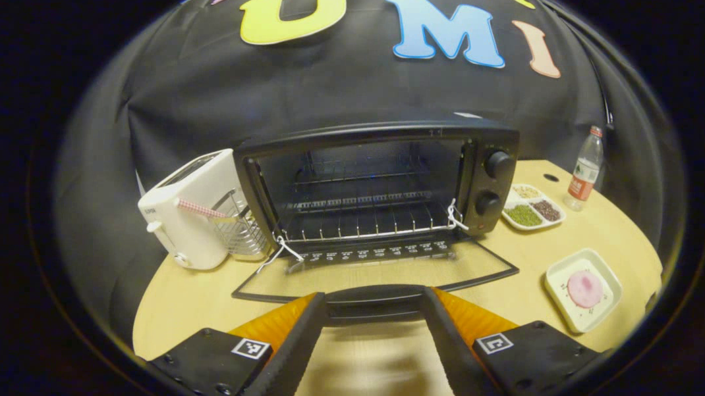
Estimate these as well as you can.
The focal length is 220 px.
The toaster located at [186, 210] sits 24.5 cm from the camera.
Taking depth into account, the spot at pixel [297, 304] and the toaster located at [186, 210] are 25.6 cm apart.
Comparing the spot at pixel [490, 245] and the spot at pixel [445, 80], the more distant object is the spot at pixel [445, 80].
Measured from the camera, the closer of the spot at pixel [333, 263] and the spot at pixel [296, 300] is the spot at pixel [296, 300].
